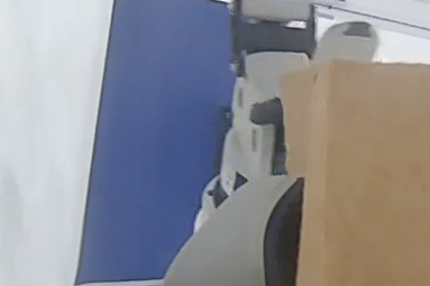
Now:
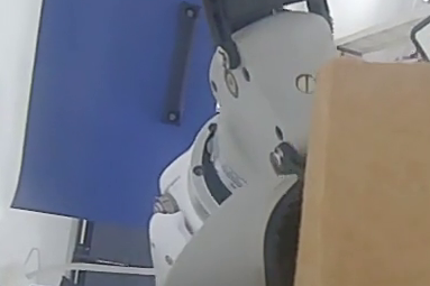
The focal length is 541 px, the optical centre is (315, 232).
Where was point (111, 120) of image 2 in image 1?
[158, 211]
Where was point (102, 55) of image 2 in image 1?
[149, 153]
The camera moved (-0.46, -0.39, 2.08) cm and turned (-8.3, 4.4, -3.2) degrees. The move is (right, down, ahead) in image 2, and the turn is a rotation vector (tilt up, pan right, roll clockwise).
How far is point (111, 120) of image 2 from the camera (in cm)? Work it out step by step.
In image 1: (158, 211)
Lens distortion: small
Without the rotation = (158, 211) rotated by (8.3, -4.4, 3.2) degrees = (112, 120)
Disparity in x = 112 - 111 = 1 px, too small to triangulate
Estimated depth ≈ 61.4 cm
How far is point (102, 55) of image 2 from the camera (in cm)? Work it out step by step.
In image 1: (149, 153)
Lens distortion: small
Without the rotation = (149, 153) rotated by (8.3, -4.4, 3.2) degrees = (103, 56)
Disparity in x = 103 - 102 = 1 px, too small to triangulate
Estimated depth ≈ 58.8 cm
